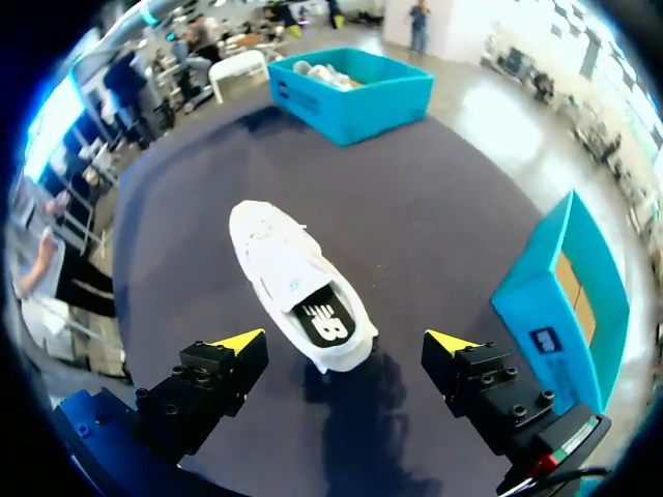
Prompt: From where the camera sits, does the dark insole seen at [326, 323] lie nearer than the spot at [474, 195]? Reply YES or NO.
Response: YES

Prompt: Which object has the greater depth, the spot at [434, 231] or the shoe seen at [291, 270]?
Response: the spot at [434, 231]

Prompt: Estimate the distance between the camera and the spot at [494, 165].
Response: 44.6 cm

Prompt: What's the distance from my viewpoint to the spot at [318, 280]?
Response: 22.0 cm

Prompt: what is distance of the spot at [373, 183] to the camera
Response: 39.3 cm

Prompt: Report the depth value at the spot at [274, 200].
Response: 37.4 cm

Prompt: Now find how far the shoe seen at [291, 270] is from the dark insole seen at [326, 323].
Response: 7.9 cm

